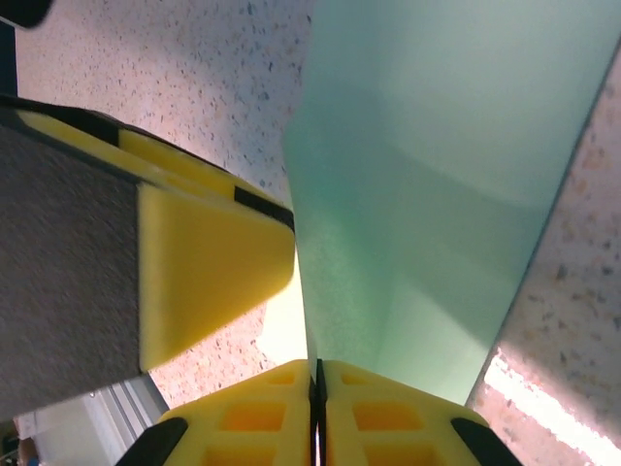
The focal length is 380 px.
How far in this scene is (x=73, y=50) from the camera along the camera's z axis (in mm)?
339

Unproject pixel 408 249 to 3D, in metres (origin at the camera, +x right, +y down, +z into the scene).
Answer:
(0.031, 0.004, 0.120)

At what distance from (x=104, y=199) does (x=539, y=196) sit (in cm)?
9.6

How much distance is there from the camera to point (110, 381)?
0.230 ft

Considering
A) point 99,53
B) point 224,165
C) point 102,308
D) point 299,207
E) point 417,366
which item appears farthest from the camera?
point 99,53

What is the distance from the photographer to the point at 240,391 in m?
0.07

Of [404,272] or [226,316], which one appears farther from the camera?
[404,272]

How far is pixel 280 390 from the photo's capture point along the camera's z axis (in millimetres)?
72

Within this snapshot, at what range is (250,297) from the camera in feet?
0.28

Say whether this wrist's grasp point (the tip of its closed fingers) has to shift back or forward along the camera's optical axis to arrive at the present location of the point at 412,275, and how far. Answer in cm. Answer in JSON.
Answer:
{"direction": "forward", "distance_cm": 2.7}

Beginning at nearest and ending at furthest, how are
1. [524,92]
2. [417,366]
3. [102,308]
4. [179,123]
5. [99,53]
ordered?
1. [102,308]
2. [524,92]
3. [417,366]
4. [179,123]
5. [99,53]

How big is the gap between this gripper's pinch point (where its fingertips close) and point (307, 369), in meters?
0.01

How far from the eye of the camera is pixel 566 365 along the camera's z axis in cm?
9.3

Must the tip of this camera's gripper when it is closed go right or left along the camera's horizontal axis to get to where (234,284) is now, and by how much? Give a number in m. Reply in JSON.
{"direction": "left", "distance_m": 0.018}

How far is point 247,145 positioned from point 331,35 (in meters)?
0.06

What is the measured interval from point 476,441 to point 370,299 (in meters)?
0.08

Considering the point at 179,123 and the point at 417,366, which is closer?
the point at 417,366

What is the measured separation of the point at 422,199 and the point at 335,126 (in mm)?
43

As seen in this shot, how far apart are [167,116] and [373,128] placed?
5.92 inches

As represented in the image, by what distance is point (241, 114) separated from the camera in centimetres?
17.4

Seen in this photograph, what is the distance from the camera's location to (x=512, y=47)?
93mm

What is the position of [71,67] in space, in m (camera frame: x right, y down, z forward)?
(-0.223, -0.157, 0.349)

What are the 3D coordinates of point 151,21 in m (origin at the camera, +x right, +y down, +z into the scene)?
(-0.096, -0.129, 0.226)

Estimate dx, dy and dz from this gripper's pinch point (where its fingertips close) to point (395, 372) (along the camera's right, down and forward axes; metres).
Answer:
(0.027, 0.011, 0.036)

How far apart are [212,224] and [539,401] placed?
0.09m

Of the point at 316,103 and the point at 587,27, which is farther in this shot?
the point at 316,103

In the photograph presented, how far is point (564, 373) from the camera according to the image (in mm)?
93
